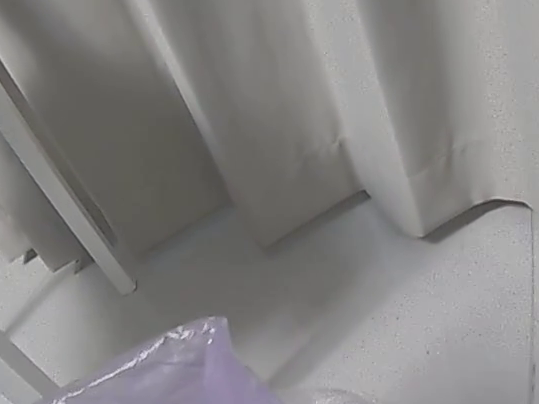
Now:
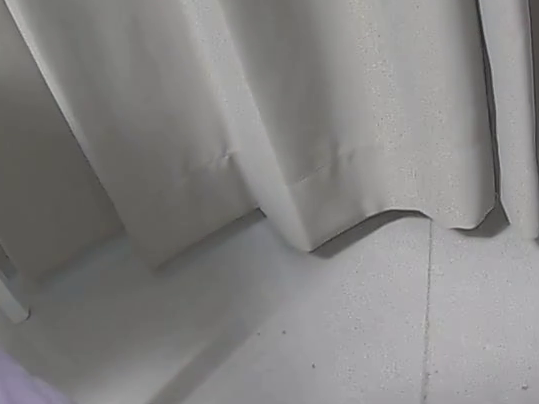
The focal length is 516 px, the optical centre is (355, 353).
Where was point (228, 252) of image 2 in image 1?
[334, 232]
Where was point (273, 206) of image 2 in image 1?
[385, 192]
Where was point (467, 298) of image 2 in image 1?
out of view
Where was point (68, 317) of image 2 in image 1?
[176, 290]
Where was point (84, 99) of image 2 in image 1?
[203, 86]
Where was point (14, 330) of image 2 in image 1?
[121, 301]
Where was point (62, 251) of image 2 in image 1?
[166, 225]
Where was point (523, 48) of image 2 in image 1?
out of view
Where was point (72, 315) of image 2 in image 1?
[180, 288]
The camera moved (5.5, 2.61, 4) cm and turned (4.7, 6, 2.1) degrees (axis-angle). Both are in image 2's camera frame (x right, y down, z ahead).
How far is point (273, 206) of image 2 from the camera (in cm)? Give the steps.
Match in image 1: (385, 192)
Lens distortion: small
Corrected for the turn = (385, 192) rotated by (-4.7, -6, -2.1) degrees = (326, 237)
Shift in x = 326 - 273 = 53 px
Pixels from centre = 326 - 355 = -29 px
Depth = (focal length × move right - pixels from centre × move ahead) / shift = (516 × 5.5 - (-29) × 4) / 53 = (2838 - (-116)) / 53 = 2954 / 53 = 55.7 cm
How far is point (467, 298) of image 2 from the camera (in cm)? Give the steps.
Match in image 1: out of view, so can't triangulate
Estimated depth ≈ 48.0 cm
